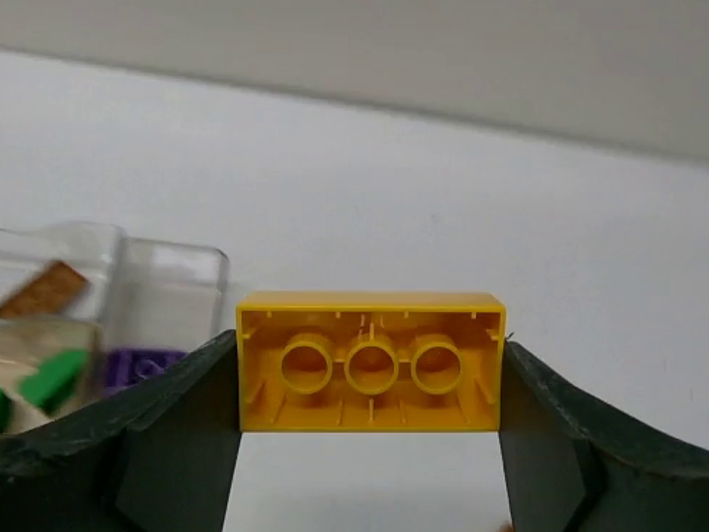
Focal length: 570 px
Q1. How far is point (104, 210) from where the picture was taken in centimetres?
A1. 51.4 centimeters

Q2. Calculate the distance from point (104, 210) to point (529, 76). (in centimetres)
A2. 45.3 centimeters

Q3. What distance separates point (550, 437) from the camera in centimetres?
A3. 9.1 centimeters

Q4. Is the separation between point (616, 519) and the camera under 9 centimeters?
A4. yes

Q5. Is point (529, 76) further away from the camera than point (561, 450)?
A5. yes

